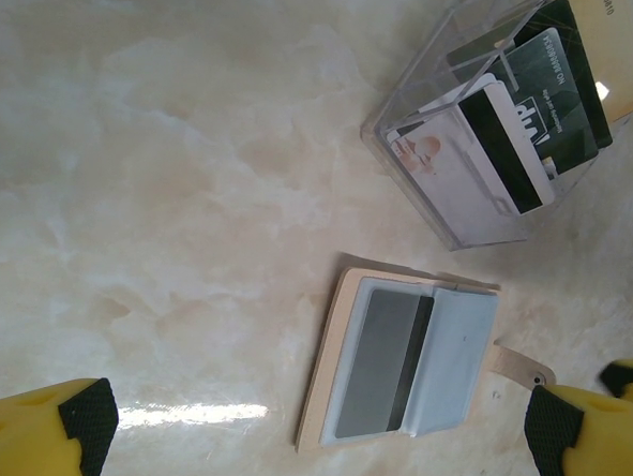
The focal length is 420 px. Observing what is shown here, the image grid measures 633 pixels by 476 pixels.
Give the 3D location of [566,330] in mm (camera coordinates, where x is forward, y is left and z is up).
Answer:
(385, -232, -86)

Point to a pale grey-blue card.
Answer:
[453, 354]

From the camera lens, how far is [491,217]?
242 millimetres

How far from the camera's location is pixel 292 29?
0.183 meters

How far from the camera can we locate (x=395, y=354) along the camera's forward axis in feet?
0.801

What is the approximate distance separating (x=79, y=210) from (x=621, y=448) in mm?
162

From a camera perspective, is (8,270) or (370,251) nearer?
(8,270)

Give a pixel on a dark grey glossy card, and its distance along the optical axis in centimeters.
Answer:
(378, 363), 23.7 centimeters

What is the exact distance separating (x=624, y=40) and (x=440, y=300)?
164 mm

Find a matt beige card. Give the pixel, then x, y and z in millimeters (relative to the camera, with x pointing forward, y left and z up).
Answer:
[322, 363], at (216, -3, -65)

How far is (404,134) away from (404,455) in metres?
0.210

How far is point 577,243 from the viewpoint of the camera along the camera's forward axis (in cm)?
36.8

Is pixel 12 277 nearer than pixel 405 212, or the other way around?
pixel 12 277

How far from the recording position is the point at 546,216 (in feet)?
0.769

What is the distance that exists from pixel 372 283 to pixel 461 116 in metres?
0.094

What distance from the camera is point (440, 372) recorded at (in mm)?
267

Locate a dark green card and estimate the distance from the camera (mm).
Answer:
(555, 90), 210 mm

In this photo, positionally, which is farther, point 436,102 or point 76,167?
point 436,102

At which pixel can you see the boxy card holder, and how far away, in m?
(380,133), 0.211 m

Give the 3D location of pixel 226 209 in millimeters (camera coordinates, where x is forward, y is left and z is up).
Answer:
(179, 38, 12)

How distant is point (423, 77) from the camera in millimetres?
211

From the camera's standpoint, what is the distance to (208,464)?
194mm
